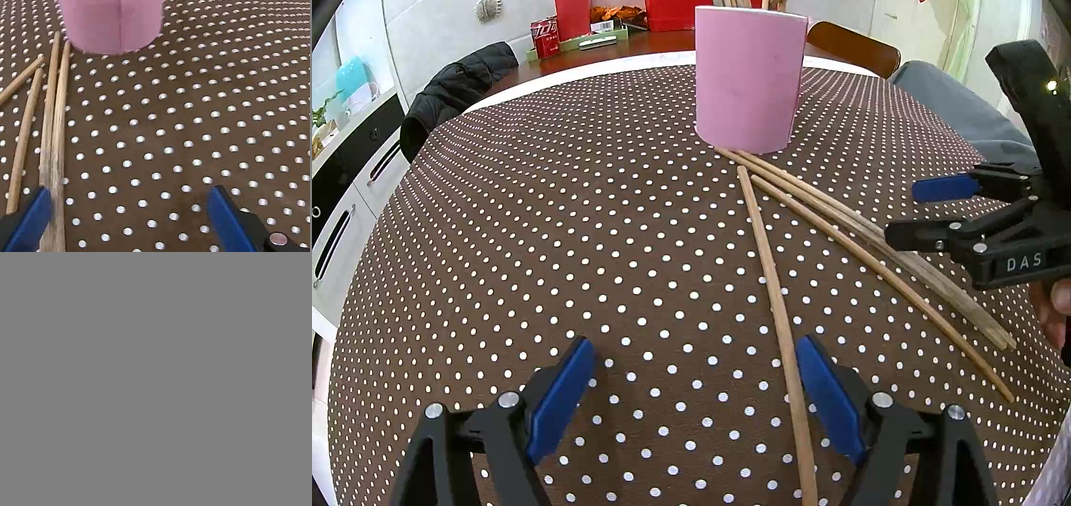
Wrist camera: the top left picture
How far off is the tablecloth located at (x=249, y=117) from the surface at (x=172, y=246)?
95 mm

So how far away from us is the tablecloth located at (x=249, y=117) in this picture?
158 mm

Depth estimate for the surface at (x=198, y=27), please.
205 mm

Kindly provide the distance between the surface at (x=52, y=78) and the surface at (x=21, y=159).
64 mm

